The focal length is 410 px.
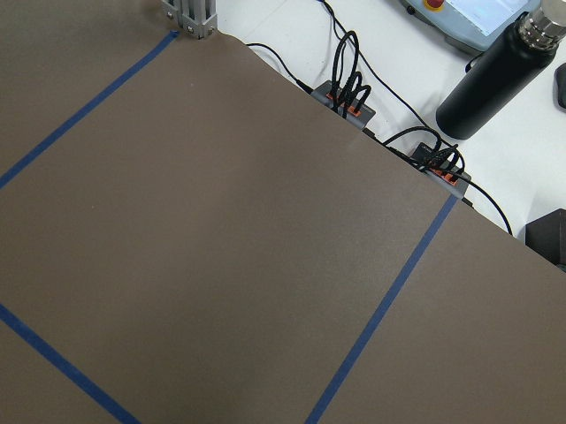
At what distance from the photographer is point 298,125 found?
49.8cm

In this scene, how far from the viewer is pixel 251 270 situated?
1.402 ft

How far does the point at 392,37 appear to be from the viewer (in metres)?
0.72

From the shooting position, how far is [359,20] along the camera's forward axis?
2.362ft

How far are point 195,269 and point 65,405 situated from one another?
0.16 m

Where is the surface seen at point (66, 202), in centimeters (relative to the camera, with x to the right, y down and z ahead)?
(-22.6, -0.8, 42.5)

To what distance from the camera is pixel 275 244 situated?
0.44 metres

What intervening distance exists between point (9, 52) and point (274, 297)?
42.2cm

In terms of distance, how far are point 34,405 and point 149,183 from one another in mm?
232

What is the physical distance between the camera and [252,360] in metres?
0.40

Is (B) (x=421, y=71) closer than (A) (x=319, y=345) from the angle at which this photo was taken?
No

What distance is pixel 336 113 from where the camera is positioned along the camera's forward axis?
512 millimetres

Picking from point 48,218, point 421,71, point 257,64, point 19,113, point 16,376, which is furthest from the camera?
point 421,71

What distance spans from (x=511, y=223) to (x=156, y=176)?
0.51 meters

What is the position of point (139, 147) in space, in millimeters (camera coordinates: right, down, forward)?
(-162, -70, 458)

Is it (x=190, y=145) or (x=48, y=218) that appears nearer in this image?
(x=48, y=218)

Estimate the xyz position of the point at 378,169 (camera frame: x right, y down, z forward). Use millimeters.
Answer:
(115, -50, 492)

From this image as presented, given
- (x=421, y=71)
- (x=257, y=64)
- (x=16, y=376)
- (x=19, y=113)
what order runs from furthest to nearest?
(x=421, y=71), (x=257, y=64), (x=19, y=113), (x=16, y=376)

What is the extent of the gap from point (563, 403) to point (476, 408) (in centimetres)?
10.0

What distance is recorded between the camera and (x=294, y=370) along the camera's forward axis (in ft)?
1.31

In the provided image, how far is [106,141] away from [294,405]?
34.1 cm

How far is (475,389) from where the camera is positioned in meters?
0.42

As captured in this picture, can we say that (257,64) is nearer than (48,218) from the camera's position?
No
